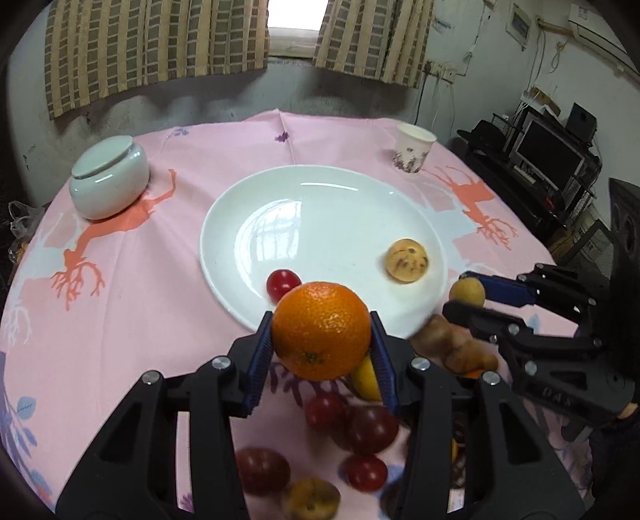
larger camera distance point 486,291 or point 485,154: point 485,154
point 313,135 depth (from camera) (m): 0.445
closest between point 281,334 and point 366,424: point 281,334
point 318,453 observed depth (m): 0.137
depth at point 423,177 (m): 0.412
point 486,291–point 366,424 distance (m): 0.121
